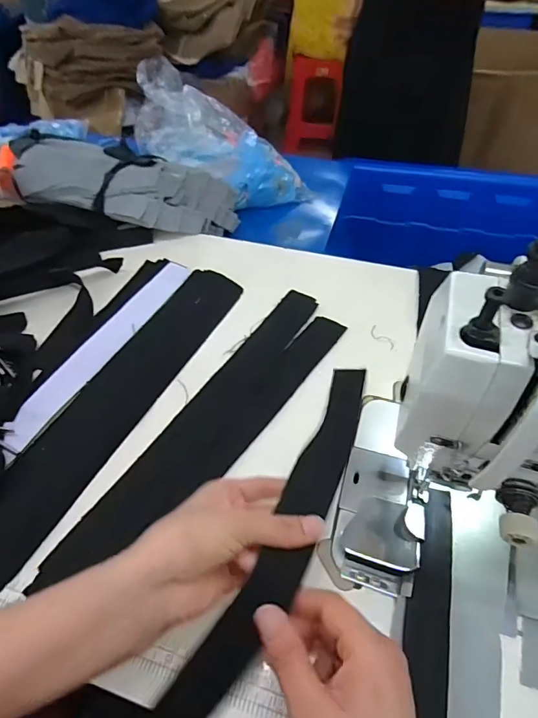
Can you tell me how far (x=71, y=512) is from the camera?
38.3 centimetres

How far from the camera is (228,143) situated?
831 millimetres

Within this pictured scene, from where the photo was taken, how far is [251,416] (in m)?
0.441

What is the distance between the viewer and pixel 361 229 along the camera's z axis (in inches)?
42.63

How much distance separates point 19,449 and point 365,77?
1054 millimetres

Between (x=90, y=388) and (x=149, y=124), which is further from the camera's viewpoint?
(x=149, y=124)

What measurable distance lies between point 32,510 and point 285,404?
249mm

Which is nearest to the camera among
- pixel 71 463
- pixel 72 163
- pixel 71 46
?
pixel 71 463

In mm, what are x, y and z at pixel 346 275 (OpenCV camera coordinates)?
(102, -110, 575)

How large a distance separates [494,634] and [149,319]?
0.454 m

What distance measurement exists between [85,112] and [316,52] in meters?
1.095

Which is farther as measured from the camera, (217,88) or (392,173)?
(217,88)

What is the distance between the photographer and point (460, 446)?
0.833 feet

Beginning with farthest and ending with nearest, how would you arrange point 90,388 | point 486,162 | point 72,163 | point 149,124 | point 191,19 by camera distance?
point 191,19 → point 486,162 → point 149,124 → point 72,163 → point 90,388

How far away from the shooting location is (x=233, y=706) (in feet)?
0.967

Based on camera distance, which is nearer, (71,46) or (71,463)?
(71,463)

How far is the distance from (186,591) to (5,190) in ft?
2.396

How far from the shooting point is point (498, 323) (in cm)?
22.3

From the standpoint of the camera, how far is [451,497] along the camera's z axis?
376 mm

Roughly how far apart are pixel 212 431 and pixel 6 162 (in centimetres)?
58.9

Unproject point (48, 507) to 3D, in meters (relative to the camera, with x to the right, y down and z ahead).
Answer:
(-0.193, 0.130, 0.379)

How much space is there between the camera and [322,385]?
0.463m

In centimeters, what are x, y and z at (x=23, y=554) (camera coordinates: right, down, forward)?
(-20.2, 16.1, 35.7)
